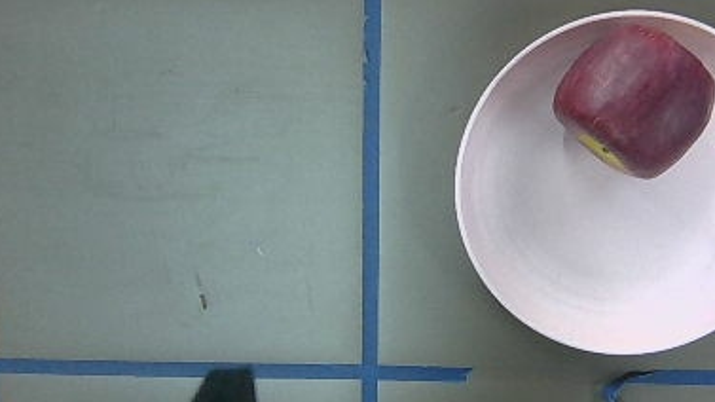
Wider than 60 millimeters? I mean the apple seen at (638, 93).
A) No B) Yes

B) Yes

